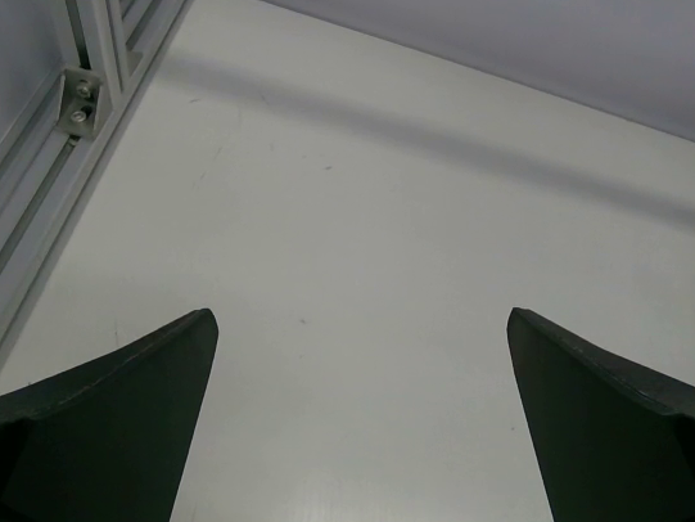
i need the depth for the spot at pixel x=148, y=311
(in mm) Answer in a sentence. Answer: From the viewpoint of this photo, the spot at pixel x=148, y=311 is 424 millimetres away.
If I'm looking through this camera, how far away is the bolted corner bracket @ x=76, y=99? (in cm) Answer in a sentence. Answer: Seen from the camera, the bolted corner bracket @ x=76, y=99 lies at a depth of 44.4 centimetres.
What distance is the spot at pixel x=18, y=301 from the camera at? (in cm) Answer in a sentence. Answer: The spot at pixel x=18, y=301 has a depth from the camera of 38.2 centimetres.
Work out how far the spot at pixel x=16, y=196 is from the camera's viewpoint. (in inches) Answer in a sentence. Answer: The camera sees the spot at pixel x=16, y=196 at a depth of 16.3 inches.
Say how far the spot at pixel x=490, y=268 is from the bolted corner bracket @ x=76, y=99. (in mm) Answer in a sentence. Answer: The distance from the spot at pixel x=490, y=268 to the bolted corner bracket @ x=76, y=99 is 426 millimetres.
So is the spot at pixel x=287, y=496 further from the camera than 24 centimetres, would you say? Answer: Yes
